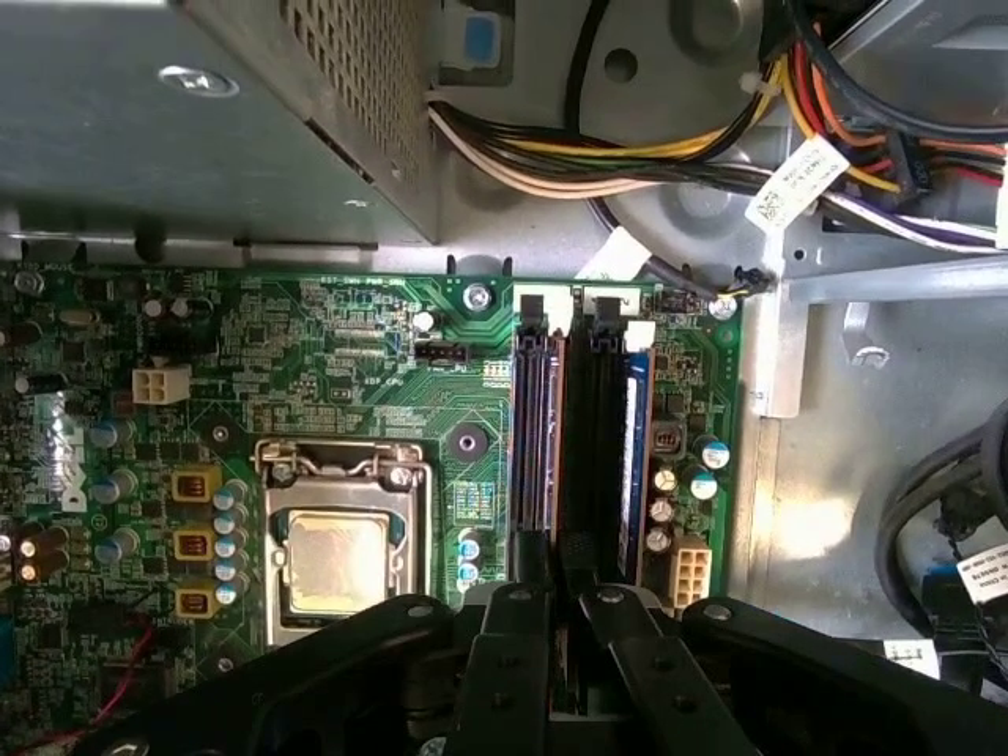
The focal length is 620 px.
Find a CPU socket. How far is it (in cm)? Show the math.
Pixel: (348, 503)
Edges: (263, 543), (430, 532)
Span in pixels = sqrt((430 - 263)^2 + (543 - 532)^2) = 167 px
Physical span ≈ 5.0 cm
Depth = focal length * physical span / span in pixels = 620 * 5.0 / 167 = 18.6 cm
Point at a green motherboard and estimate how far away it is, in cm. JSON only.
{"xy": [246, 455], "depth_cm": 18.8}
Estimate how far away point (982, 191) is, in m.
0.183
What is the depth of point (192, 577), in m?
0.192
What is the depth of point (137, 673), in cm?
19.6
